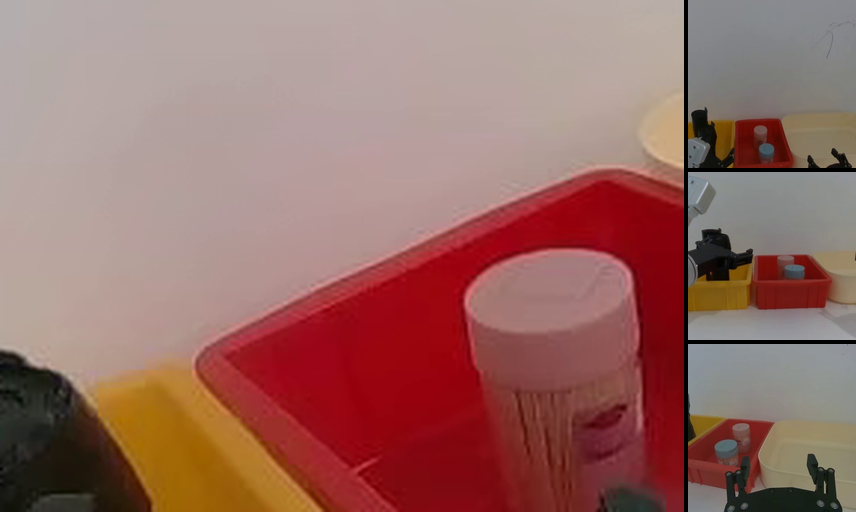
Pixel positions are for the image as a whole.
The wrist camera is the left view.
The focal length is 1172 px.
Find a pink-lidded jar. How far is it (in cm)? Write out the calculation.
Position in the image: (552, 403)
Edges: (488, 407), (640, 382)
Size in pixels = sqrt((640 - 488)^2 + (407 - 382)^2) = 154 px
Actual size ≈ 4.7 cm
Distance from the camera = focal length * actual size / size in pixels = 1172 * 4.7 / 154 = 35.8 cm
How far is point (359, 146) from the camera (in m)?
0.481
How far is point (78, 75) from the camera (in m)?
0.411
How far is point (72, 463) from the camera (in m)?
0.194
